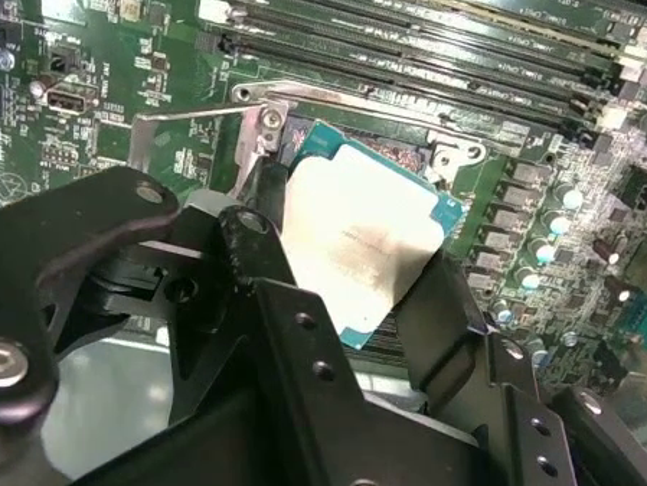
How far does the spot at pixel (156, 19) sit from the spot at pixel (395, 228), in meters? 0.125 m.
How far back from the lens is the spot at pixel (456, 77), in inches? 8.7 in.
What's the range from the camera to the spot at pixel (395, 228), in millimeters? 146 mm.
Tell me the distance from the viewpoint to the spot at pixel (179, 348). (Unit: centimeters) 10.6 cm.
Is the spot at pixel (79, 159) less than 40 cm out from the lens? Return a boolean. True
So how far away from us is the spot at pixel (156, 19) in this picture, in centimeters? 20.6 cm.
